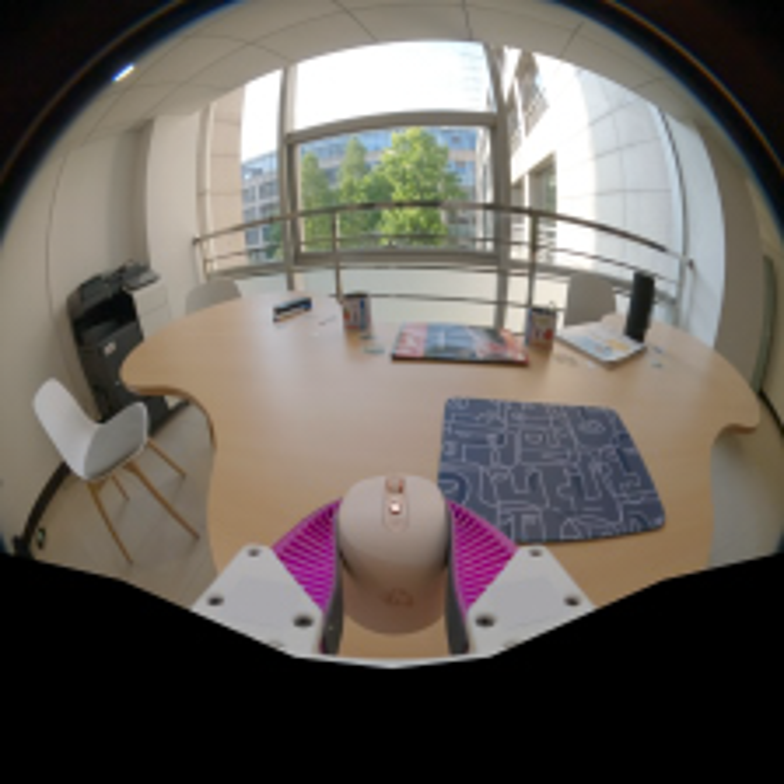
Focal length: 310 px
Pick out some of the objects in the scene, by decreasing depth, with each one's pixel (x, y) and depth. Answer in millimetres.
- white chair: [218, 288]; 1510 mm
- white chair: [589, 299]; 1340 mm
- printed mug: [355, 306]; 722 mm
- book: [414, 341]; 673 mm
- book: [600, 341]; 670 mm
- black cylindrical speaker: [642, 299]; 650 mm
- printed mug: [540, 320]; 608 mm
- dark blue mouse pad: [537, 474]; 330 mm

